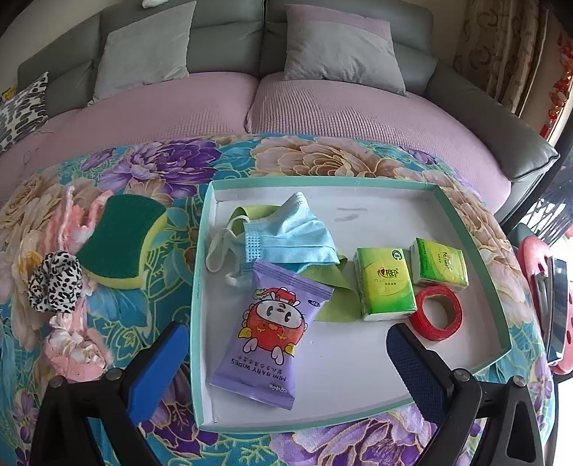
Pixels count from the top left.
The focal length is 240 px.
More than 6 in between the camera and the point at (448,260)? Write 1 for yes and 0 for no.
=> 1
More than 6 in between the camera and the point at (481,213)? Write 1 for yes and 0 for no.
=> 1
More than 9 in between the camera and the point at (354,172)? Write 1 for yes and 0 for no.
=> 1
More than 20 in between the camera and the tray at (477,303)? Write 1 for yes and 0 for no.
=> 0
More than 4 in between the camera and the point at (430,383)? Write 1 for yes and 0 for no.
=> 0
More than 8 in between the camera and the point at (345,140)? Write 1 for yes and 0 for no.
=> 1
